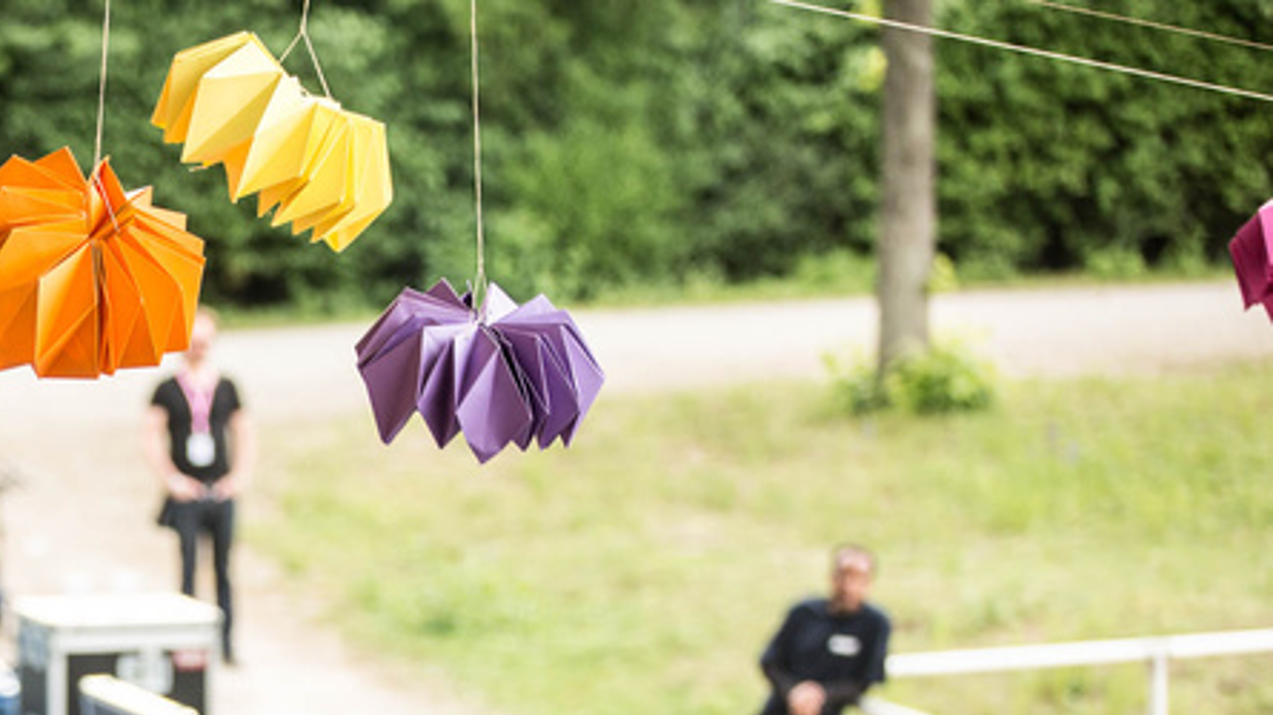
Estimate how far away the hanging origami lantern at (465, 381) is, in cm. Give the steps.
Edges: (359, 372), (603, 372)
Physical size ≈ 38.7 cm
Size in the image = 603 − 359 = 244 px
Focal length ≈ 5270 px
Distance from the camera = focal length × physical size ÷ size in the image = 5270 × 38.7 ÷ 244 = 835.9 cm
